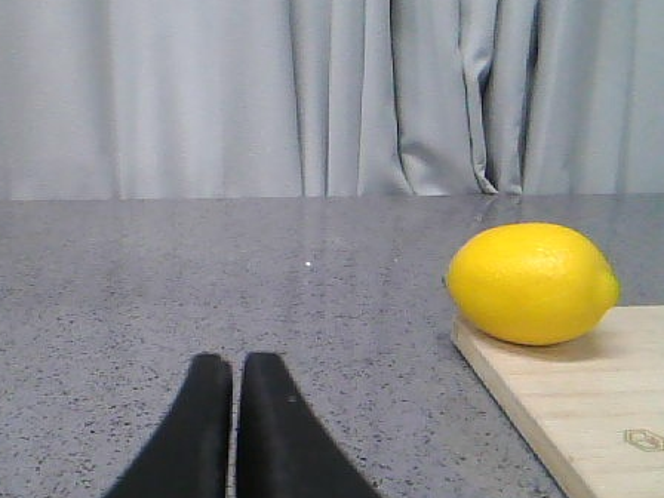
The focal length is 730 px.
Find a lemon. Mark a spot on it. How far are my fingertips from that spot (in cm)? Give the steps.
Where the fingertips would meet: pixel (235, 404), depth ~ 11.6 cm
Lemon: pixel (531, 282), depth ~ 37.9 cm
Forward = object depth - fingertip depth = 37.9 - 11.6 = 26.3 cm
Right of the fingertips ~ 15.2 cm
Down from the fingertips ~ 1.1 cm
Distance = sqrt(forward**2 + right**2 + down**2) = sqrt(26.3**2 + 15.2**2 + 1.1**2) = 30.4 cm
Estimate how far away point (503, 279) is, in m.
0.387
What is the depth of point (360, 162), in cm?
77.0
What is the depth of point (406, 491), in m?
0.318
